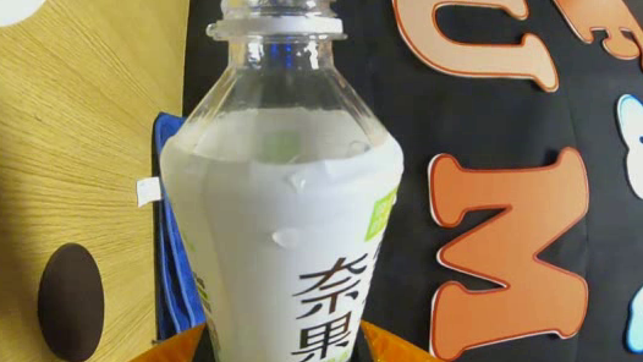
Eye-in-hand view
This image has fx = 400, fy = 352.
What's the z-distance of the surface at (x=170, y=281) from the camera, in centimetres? 39.5 cm
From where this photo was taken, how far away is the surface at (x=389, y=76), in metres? 0.566 m
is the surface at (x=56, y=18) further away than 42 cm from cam no
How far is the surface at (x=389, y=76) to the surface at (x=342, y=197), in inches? 21.0 in
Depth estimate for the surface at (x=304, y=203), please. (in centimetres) 7.2 cm
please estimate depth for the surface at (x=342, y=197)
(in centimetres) 7.4 cm
